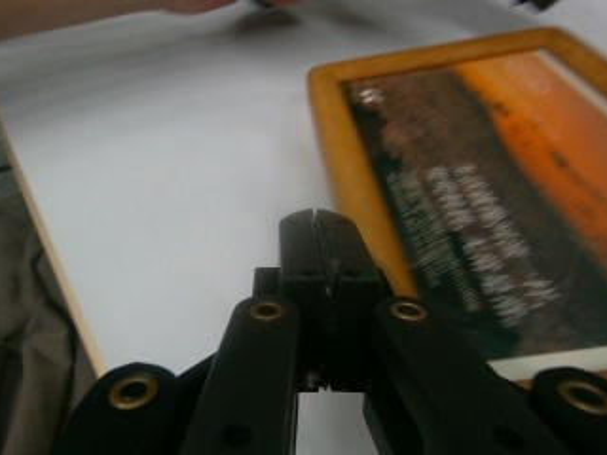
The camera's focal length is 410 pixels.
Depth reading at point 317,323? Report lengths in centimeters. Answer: 8.0 cm
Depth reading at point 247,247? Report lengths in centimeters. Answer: 17.5 cm
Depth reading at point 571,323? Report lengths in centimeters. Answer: 10.8 cm
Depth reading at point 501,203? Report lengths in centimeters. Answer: 13.4 cm
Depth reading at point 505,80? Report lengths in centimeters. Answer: 17.9 cm
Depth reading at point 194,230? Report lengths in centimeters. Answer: 18.0 cm
